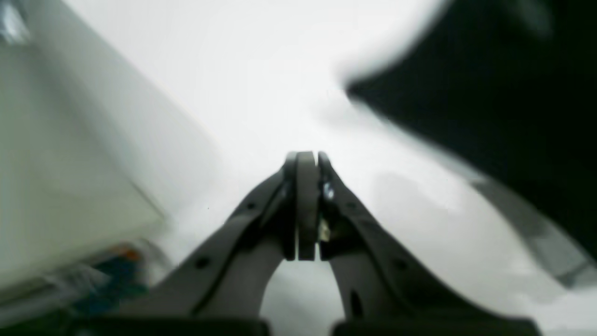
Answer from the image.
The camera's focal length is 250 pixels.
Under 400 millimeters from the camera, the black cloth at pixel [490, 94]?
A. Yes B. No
A. Yes

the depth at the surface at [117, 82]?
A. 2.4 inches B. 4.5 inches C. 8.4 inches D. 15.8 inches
D. 15.8 inches

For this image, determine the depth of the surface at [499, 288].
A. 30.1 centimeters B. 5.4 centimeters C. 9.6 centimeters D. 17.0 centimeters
D. 17.0 centimeters

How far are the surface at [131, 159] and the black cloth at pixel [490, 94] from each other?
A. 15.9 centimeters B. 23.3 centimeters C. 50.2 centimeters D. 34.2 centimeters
C. 50.2 centimeters

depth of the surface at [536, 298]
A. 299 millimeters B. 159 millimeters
B. 159 millimeters

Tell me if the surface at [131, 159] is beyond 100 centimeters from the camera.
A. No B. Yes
A. No

